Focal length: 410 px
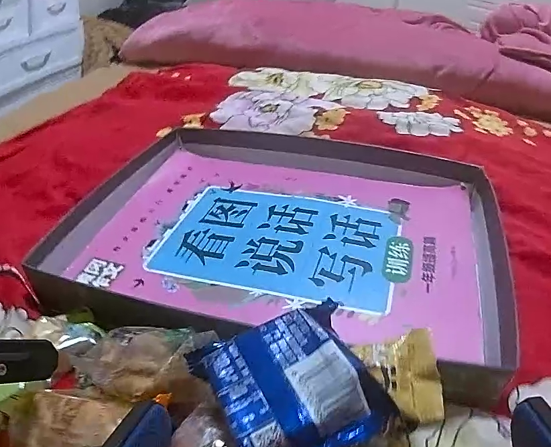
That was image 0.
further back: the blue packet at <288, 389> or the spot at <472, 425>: the spot at <472, 425>
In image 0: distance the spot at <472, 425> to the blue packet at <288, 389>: 101 millimeters
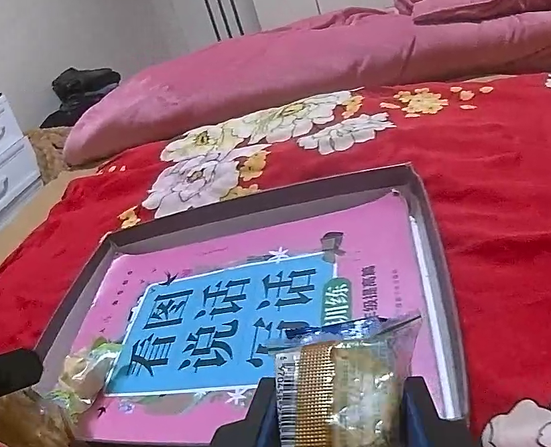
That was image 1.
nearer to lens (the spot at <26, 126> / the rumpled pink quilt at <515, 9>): the rumpled pink quilt at <515, 9>
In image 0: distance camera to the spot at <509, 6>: 833 millimeters
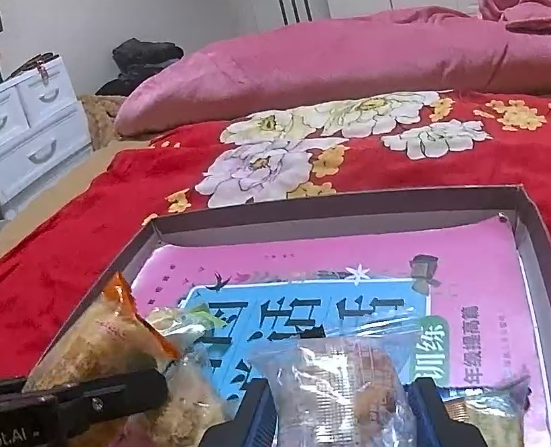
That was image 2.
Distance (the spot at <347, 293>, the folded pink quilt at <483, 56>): 489 millimeters
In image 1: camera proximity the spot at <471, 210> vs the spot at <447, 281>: the spot at <447, 281>
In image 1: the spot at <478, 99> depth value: 437 millimeters
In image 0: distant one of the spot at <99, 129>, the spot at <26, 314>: the spot at <99, 129>
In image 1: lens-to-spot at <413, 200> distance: 302 millimeters
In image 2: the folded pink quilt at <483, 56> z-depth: 529 millimeters
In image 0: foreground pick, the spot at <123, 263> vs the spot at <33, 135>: the spot at <123, 263>
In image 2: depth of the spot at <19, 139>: 1343 millimeters
